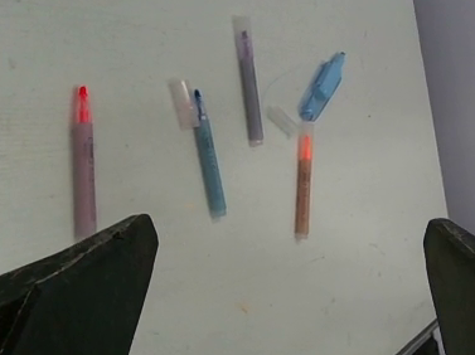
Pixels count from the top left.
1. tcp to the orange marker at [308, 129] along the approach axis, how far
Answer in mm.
285 mm
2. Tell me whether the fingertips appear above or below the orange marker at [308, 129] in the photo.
below
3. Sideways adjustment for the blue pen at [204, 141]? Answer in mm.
left: 78 mm
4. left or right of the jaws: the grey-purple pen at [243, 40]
left
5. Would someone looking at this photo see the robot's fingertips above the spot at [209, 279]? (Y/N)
Y
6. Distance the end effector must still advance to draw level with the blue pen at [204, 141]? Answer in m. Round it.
0.19 m
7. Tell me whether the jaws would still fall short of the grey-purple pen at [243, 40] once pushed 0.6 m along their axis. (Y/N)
N
